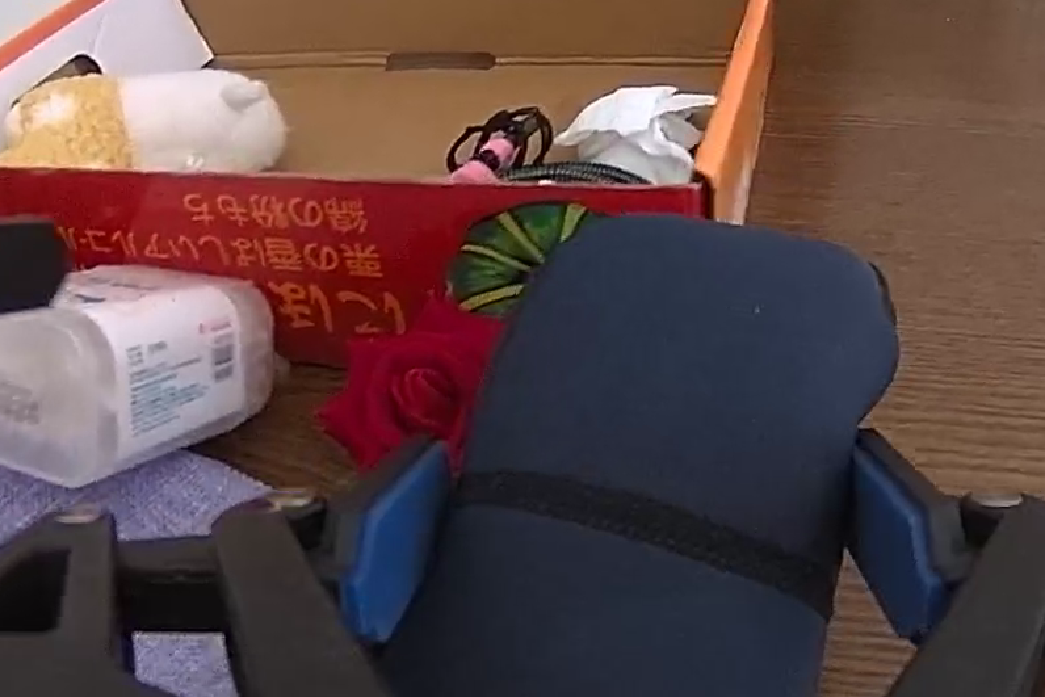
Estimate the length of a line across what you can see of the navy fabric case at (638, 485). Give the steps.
Physical span ≈ 5.3 cm
Endpoints: (469, 444), (843, 535)
Span in the image = √((843 − 469)² + (535 − 444)²) = 385 px
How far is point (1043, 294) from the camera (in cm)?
30.4
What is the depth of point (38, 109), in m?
0.345
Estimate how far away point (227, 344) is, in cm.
24.7
